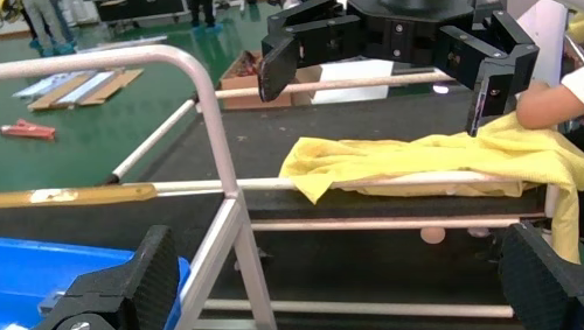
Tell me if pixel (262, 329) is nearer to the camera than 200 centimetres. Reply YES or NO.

YES

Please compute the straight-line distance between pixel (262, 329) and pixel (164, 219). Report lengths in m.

Approximately 0.326 metres

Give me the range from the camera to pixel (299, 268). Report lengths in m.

Approximately 1.550 metres

